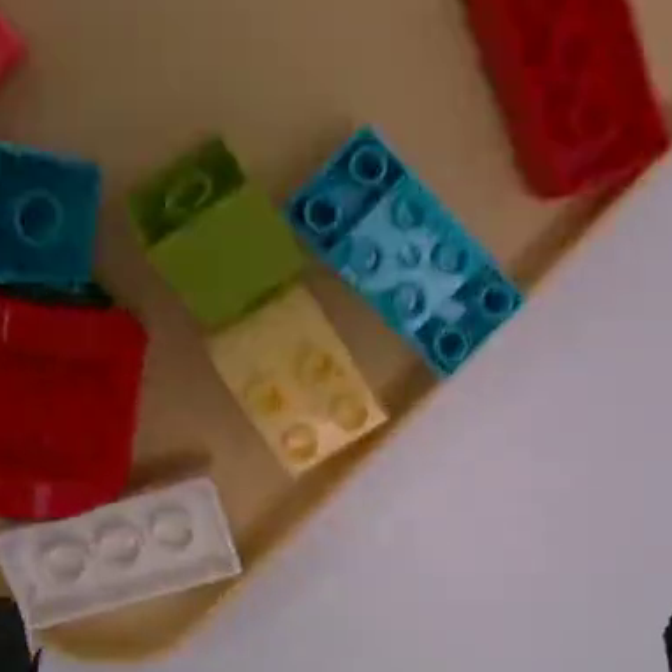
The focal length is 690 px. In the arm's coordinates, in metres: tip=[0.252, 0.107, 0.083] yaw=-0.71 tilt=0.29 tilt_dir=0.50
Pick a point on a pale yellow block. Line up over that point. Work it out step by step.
Pale yellow block: pixel (296, 379)
Going straight down, the gripper lands at: (314, 444)
Gap right in the picture ≈ -0.005 m
Gap up in the picture ≈ 0.018 m
Picture right, in the arm's axes = (cos(yaw), sin(yaw)) = (cos(-0.71), sin(-0.71)) = (0.758, -0.652)
Picture up, in the arm's axes = (-sin(yaw), cos(yaw)) = (0.652, 0.758)
Move = gap right × picture right + gap up × picture up = -0.005 × (0.758, -0.652) + 0.018 × (0.652, 0.758) = (0.008, 0.017) m
Target = tip + move = (0.252, 0.107) + (0.008, 0.017) = (0.260, 0.124) m
Distance to move = √(0.008² + 0.017²) = 0.019 m
Lined up to begin with (within 0.02 m)? 0.019 < 0.02, so yes
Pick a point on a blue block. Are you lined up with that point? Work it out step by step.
Blue block: pixel (405, 252)
Going straight down, the gripper lands at: (314, 444)
Gap right in the picture ≈ 0.024 m
Gap up in the picture ≈ 0.051 m
Picture right, in the arm's axes = (cos(yaw), sin(yaw)) = (cos(-0.71), sin(-0.71)) = (0.758, -0.652)
Picture up, in the arm's axes = (-sin(yaw), cos(yaw)) = (0.652, 0.758)
Move = gap right × picture right + gap up × picture up = 0.024 × (0.758, -0.652) + 0.051 × (0.652, 0.758) = (0.051, 0.023) m
Target = tip + move = (0.252, 0.107) + (0.051, 0.023) = (0.303, 0.130) m
Distance to move = √(0.051² + 0.023²) = 0.056 m
Lined up (within 0.02 m)? 0.056 ≥ 0.02, so no
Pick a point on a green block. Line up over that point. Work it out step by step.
Green block: pixel (220, 245)
Going straight down, the gripper lands at: (314, 444)
Gap right in the picture ≈ -0.022 m
Gap up in the picture ≈ 0.053 m
Picture right, in the arm's axes = (cos(yaw), sin(yaw)) = (cos(-0.71), sin(-0.71)) = (0.758, -0.652)
Picture up, in the arm's axes = (-sin(yaw), cos(yaw)) = (0.652, 0.758)
Move = gap right × picture right + gap up × picture up = -0.022 × (0.758, -0.652) + 0.053 × (0.652, 0.758) = (0.018, 0.055) m
Target = tip + move = (0.252, 0.107) + (0.018, 0.055) = (0.270, 0.162) m
Distance to move = √(0.018² + 0.055²) = 0.058 m
Lined up to begin with (within 0.02 m)? 0.058 ≥ 0.02, so no
